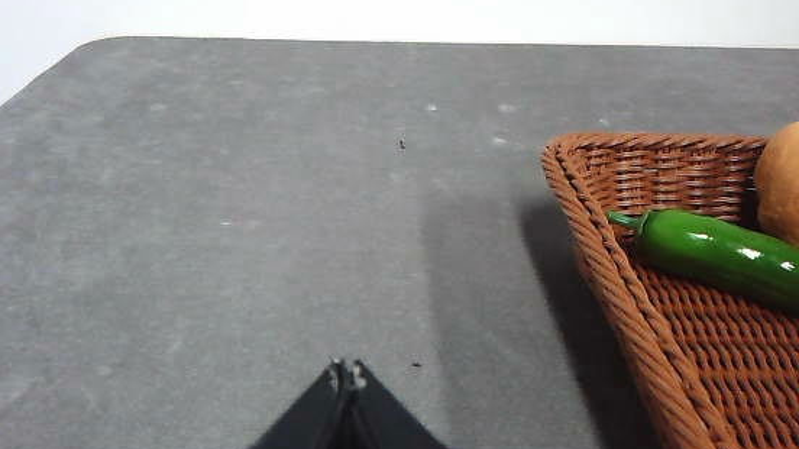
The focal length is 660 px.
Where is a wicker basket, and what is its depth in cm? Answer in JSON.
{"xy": [714, 357], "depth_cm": 28.8}
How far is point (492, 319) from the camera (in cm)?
32.8
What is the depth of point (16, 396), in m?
0.28
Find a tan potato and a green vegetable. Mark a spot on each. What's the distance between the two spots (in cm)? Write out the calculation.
Tan potato: at (778, 168), depth: about 33.4 cm
Green vegetable: at (746, 262), depth: about 30.7 cm
Offset in the image plane: about 5.7 cm
Depth offset = 33.4 - 30.7 = 2.7 cm
Distance = sqrt(offset in the image plane^2 + depth offset^2) = sqrt(5.7^2 + 2.7^2) = 6.3 cm
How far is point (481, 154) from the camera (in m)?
0.49
